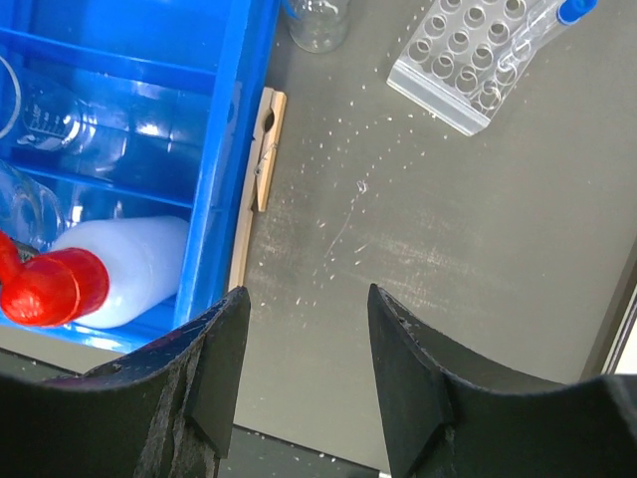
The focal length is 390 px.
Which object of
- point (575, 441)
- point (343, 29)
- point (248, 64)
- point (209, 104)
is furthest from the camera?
point (209, 104)

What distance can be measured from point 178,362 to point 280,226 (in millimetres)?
230

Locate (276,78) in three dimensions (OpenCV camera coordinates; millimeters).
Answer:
(-32, -125, 296)

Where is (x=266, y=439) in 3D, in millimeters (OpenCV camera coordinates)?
(-43, 161, 317)

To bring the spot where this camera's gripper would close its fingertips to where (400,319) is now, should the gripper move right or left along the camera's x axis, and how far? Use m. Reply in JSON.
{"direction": "right", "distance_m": 0.027}

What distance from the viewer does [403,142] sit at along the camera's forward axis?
297mm

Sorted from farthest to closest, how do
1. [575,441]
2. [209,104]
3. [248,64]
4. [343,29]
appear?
1. [209,104]
2. [343,29]
3. [248,64]
4. [575,441]

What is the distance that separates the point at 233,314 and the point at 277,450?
0.25 meters

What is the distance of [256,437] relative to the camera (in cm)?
31.7

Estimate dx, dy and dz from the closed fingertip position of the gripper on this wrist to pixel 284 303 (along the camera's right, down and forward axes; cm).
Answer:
(-2.3, 2.8, 16.1)

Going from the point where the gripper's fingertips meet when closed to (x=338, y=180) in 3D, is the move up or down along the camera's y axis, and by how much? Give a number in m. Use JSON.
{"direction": "up", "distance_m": 0.068}

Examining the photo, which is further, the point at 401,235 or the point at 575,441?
the point at 401,235

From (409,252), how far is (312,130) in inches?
4.72

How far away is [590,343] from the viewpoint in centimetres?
30.2

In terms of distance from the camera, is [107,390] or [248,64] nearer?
[107,390]

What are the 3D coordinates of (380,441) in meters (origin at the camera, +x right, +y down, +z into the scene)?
(0.051, 0.162, 0.315)

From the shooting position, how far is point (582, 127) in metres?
0.29

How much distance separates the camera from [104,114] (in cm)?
29.9

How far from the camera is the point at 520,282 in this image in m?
0.30

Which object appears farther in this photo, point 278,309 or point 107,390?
point 278,309

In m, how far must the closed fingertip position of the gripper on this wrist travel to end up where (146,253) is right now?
0.11

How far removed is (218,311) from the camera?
0.374 feet

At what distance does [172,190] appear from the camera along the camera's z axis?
300mm

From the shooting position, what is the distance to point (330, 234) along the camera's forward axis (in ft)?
1.00

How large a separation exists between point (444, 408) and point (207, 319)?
0.223 ft

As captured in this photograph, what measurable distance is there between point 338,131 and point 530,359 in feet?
0.77

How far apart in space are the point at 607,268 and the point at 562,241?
4.1cm
